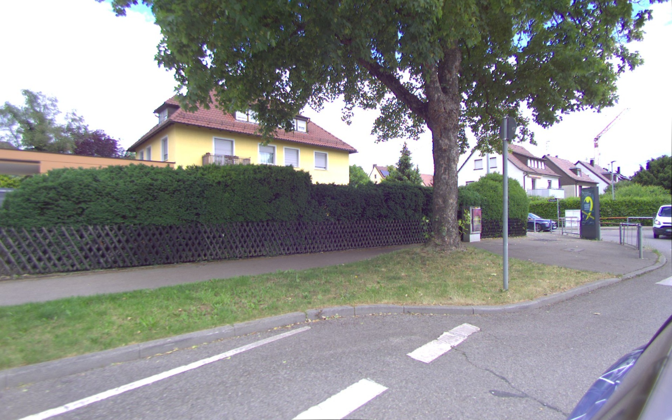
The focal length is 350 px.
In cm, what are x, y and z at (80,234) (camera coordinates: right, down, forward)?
(-522, 57, 723)

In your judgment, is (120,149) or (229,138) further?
(120,149)

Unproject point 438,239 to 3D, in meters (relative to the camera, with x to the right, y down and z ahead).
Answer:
(2.75, 0.82, 8.97)

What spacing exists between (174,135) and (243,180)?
47.9 feet

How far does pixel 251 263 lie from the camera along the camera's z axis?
8.28 metres

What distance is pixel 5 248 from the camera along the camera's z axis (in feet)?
20.8

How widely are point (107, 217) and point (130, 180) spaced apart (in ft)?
2.95

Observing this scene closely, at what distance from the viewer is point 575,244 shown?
13184 mm

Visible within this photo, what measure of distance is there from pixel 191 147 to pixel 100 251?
15863 mm

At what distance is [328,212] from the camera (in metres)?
11.1

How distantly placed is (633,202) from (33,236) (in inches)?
1700

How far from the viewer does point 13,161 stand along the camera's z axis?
16393mm

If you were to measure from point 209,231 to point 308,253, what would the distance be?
2853 millimetres

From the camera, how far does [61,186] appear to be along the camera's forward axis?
696 cm

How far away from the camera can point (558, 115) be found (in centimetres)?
985

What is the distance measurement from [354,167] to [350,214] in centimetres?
5146

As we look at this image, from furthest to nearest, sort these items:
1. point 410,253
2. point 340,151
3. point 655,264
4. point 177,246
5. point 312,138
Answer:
point 340,151 → point 312,138 → point 655,264 → point 410,253 → point 177,246

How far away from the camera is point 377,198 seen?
1197 centimetres

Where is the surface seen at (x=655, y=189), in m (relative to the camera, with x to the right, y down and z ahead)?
(35.16, -1.68, 37.73)

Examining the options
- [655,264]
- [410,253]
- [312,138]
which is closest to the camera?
[410,253]

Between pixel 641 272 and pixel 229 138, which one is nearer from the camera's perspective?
pixel 641 272

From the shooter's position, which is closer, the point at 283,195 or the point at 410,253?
the point at 410,253

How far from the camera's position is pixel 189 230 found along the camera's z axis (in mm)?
8243
